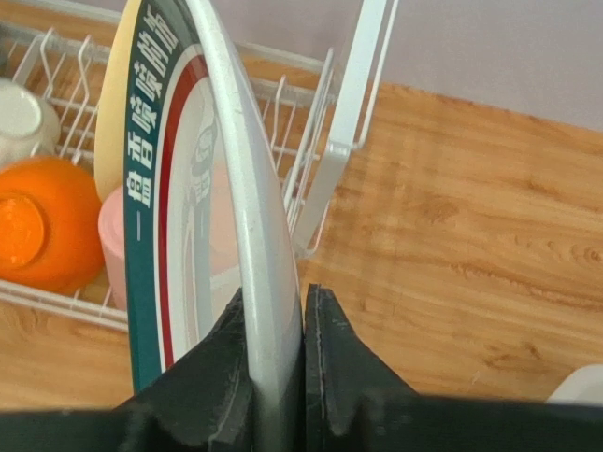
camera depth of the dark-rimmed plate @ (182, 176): 20.6 centimetres.
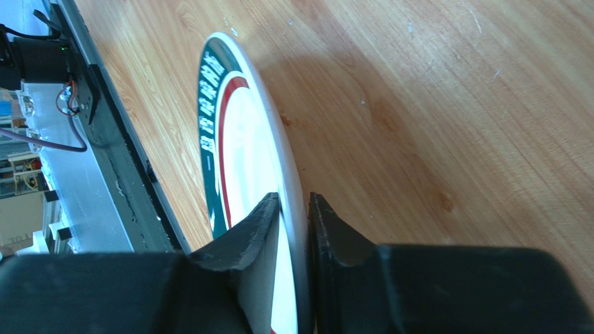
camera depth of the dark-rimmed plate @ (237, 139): 20.7 centimetres.
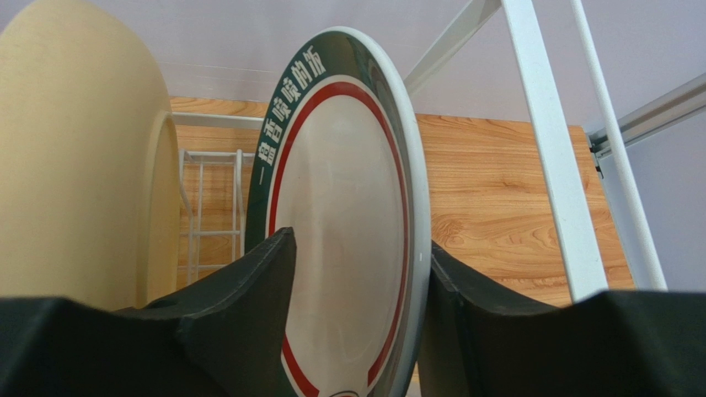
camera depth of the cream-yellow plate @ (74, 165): 8.9 centimetres.
